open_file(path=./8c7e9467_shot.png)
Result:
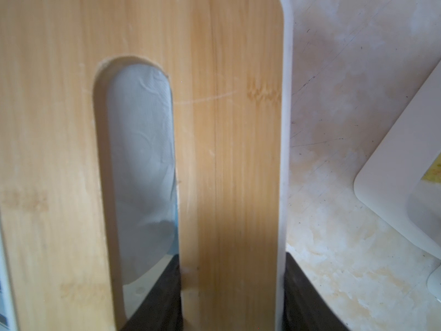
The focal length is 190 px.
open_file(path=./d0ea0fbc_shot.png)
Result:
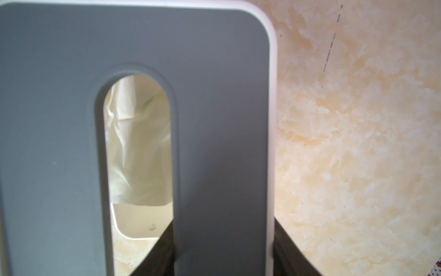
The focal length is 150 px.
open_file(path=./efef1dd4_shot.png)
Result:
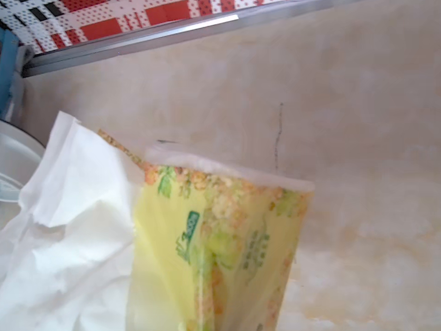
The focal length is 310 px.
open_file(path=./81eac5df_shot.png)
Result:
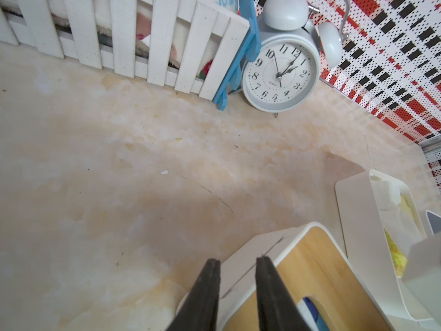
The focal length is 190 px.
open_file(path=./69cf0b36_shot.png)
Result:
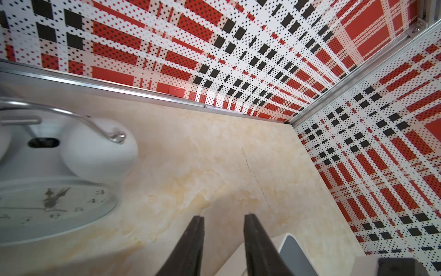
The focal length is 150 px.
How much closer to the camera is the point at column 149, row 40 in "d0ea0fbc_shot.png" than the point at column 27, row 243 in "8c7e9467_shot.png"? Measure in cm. 2.4 cm.
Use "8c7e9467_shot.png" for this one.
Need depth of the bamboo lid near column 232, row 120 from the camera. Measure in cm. About 7.4 cm.
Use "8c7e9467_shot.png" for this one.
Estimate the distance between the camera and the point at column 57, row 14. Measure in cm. About 7.4 cm.
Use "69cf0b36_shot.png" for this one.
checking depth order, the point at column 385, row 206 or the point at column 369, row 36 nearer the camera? The point at column 369, row 36.
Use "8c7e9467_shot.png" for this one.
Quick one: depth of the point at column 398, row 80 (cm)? About 18.6 cm.
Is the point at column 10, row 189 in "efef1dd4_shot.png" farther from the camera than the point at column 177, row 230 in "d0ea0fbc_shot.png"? Yes.
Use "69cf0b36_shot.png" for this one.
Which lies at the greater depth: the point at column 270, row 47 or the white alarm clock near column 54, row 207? The point at column 270, row 47.
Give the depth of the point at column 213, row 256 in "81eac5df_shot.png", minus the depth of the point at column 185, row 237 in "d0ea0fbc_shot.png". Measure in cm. 12.2 cm.
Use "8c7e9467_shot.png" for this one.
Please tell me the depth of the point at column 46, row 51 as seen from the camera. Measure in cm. About 7.6 cm.
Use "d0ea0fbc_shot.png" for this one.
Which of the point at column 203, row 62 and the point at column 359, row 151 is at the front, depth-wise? The point at column 203, row 62.
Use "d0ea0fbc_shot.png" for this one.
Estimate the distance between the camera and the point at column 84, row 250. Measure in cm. About 6.9 cm.
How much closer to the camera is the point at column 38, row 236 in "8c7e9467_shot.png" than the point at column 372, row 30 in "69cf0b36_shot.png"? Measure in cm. 33.3 cm.
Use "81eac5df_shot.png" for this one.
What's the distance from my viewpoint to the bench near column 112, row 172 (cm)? About 18.2 cm.
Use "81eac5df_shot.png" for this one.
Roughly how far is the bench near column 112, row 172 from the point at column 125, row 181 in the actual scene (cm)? About 1.3 cm.
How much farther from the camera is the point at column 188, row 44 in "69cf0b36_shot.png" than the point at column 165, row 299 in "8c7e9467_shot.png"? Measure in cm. 24.7 cm.
